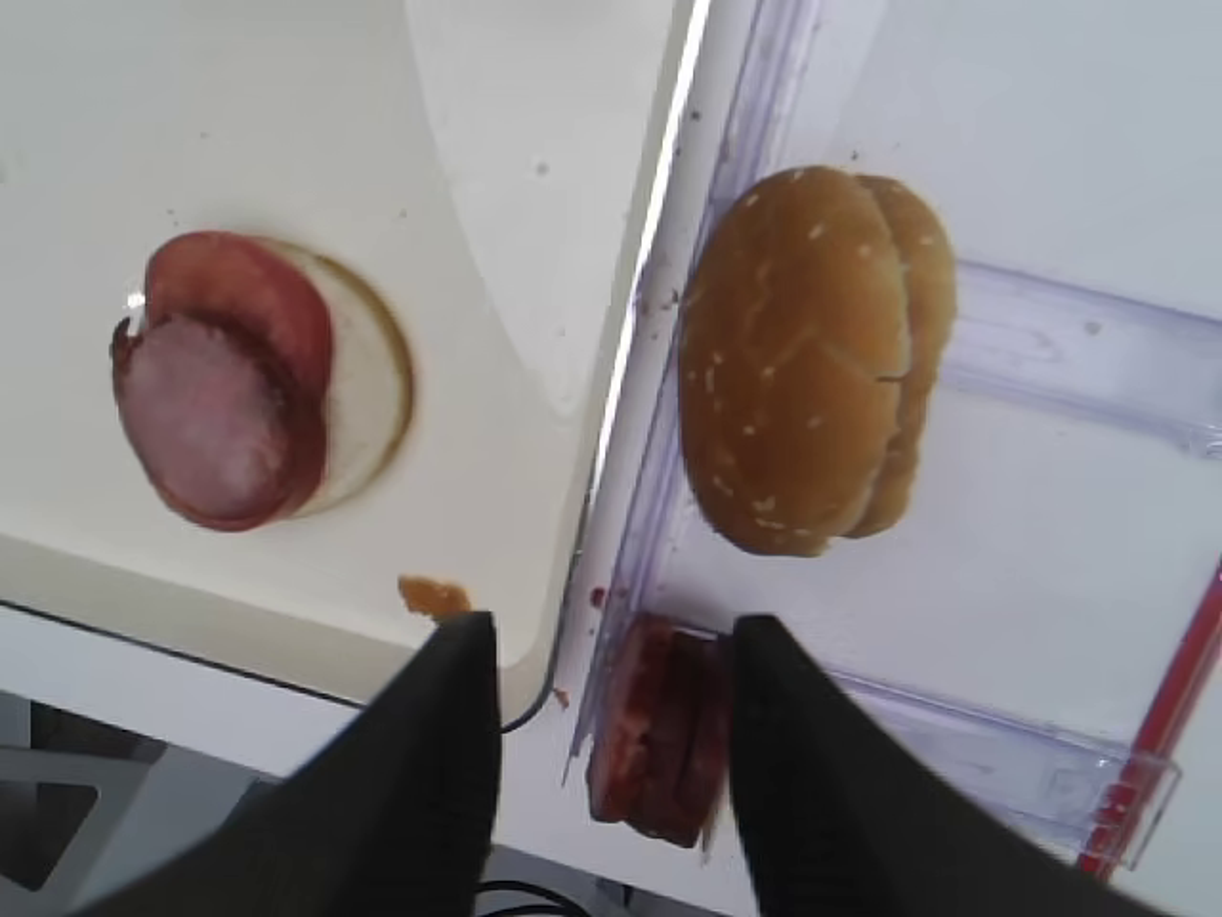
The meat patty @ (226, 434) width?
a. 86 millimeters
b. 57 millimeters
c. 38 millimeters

b

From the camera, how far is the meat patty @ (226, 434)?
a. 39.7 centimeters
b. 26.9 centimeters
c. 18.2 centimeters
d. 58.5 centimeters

b

